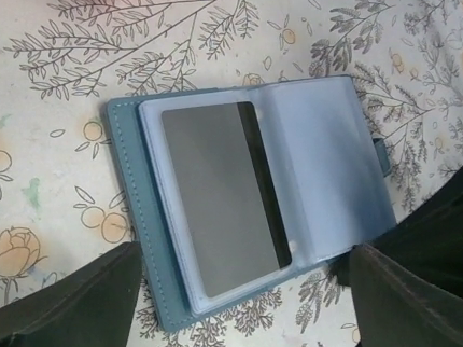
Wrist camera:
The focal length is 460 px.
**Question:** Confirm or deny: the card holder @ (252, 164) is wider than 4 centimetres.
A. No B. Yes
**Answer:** B

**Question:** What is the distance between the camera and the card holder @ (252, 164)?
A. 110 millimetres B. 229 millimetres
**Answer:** B

